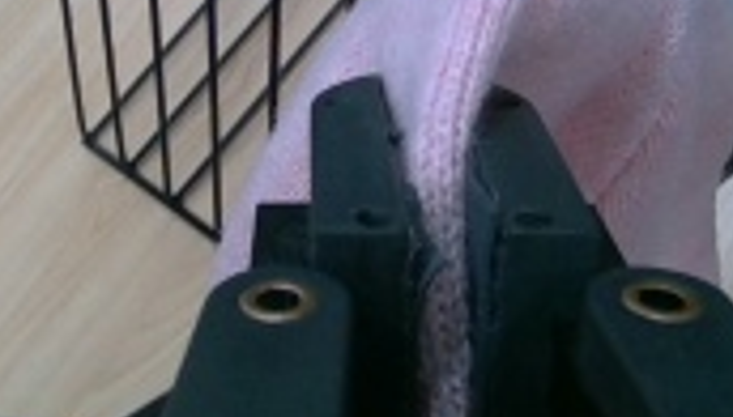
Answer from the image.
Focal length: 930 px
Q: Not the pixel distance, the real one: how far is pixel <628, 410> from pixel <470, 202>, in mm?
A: 28 mm
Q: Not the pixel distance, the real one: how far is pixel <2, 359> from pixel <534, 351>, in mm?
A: 365 mm
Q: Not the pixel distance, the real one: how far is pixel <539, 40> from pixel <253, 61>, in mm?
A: 334 mm
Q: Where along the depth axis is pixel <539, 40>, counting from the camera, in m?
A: 0.112 m
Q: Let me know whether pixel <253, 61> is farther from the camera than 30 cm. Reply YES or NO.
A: YES
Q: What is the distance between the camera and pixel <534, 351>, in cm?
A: 8.4 cm
